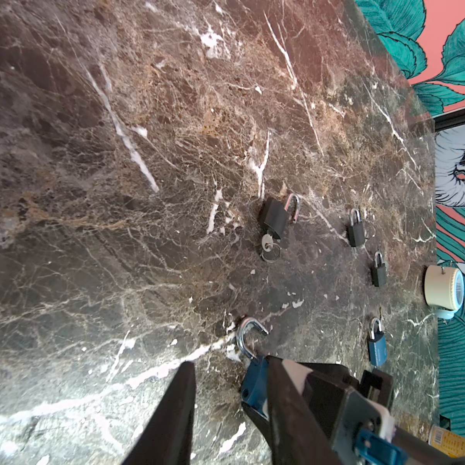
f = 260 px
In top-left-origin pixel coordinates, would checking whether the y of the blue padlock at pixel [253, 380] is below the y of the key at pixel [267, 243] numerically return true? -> No
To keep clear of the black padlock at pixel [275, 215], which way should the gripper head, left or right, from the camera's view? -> Left
